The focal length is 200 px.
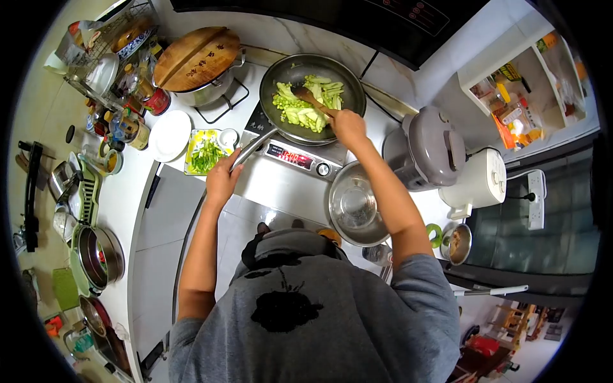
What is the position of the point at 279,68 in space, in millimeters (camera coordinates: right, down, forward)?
(-92, -378, 576)

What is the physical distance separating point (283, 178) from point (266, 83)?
32.1 cm

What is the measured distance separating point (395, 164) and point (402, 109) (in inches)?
10.29

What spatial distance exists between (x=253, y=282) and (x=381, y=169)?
1.067ft

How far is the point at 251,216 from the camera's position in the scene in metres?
1.355

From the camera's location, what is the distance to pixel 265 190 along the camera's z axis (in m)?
0.652

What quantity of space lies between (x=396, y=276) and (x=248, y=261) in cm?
29.1

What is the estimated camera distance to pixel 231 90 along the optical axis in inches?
25.41

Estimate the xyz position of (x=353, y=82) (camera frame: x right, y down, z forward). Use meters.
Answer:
(0.156, -0.328, 0.584)

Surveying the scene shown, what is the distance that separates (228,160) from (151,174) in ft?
1.517

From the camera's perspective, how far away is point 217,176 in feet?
1.374

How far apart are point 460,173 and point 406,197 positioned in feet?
1.483

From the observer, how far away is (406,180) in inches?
26.40

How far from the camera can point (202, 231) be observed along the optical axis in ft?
1.216

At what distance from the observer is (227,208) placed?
4.368ft

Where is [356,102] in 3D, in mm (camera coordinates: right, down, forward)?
(164, -261, 604)

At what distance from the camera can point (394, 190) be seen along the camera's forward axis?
36.8 centimetres

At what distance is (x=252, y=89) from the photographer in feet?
2.302
